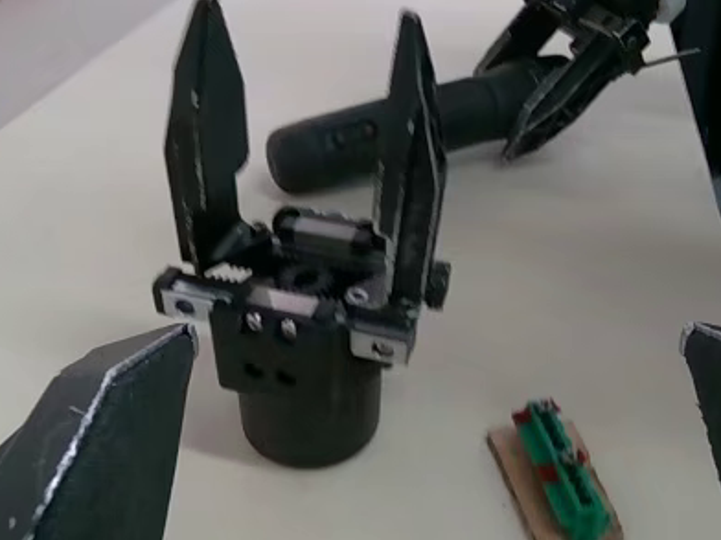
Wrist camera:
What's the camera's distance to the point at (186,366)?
9.8 centimeters

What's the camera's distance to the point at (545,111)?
36.1 centimeters

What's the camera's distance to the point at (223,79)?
18.6 centimeters

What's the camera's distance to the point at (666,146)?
40.8 centimeters

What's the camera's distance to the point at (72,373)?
7.6 centimeters

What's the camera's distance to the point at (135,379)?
7.8 centimeters

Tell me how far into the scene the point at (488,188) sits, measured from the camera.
36.7 centimeters

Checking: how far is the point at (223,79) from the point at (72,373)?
12.5 centimeters

